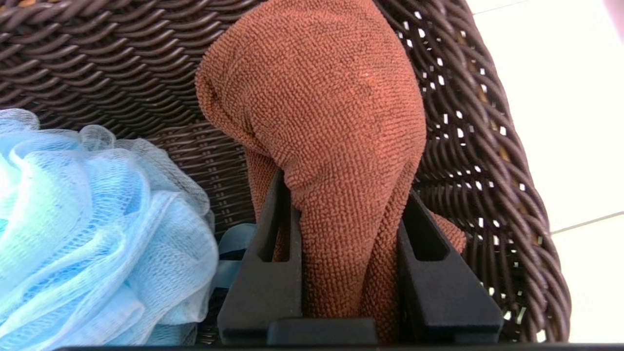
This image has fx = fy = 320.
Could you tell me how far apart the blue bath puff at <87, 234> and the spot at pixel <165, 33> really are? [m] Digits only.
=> 0.095
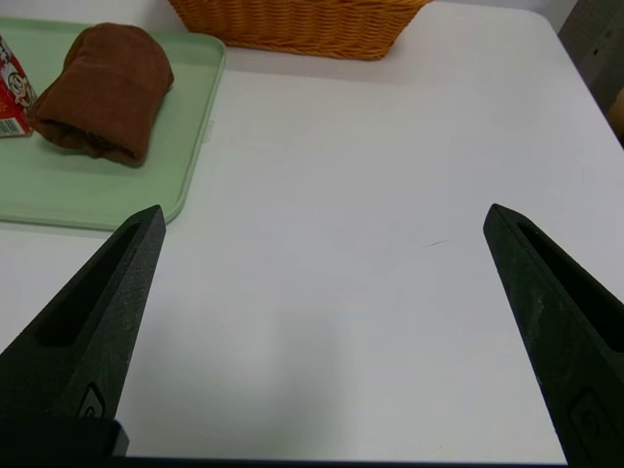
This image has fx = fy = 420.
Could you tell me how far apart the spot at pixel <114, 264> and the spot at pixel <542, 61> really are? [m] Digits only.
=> 0.565
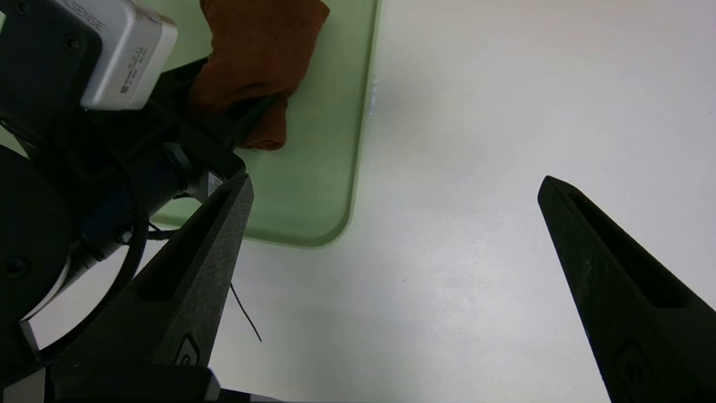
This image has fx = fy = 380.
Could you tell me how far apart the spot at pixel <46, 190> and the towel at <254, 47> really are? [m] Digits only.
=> 0.142
